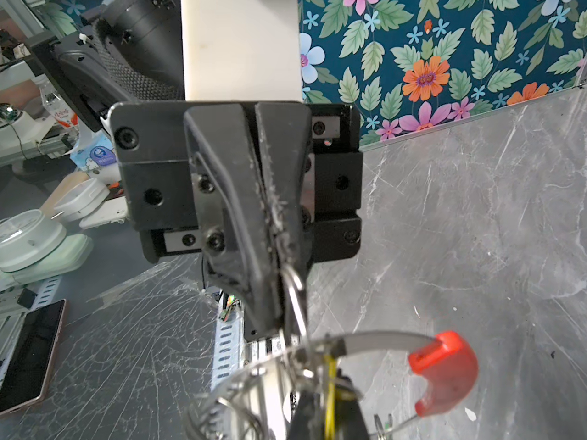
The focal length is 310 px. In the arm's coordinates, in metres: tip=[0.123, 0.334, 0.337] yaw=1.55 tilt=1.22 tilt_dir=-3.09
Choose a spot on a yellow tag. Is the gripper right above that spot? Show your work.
Yellow tag: at (331, 404)
Going straight down, the gripper lands at: (322, 393)
Gap right in the image ≈ 0.005 m
Gap up in the image ≈ -0.007 m
Image right, in the arm's axes = (cos(yaw), sin(yaw)) = (cos(1.55), sin(1.55)) = (0.021, 1.000)
Image up, in the arm's axes = (-sin(yaw), cos(yaw)) = (-1.000, 0.021)
Move = gap right × image right + gap up × image up = 0.005 × (0.021, 1.000) + (-0.007) × (-1.000, 0.021) = (0.007, 0.005) m
Goal = tip + move = (0.123, 0.334) + (0.007, 0.005) = (0.130, 0.339) m
Distance to move = √(0.007² + 0.005²) = 0.009 m
Lined up (within 0.02 m)? 0.009 < 0.02, so yes
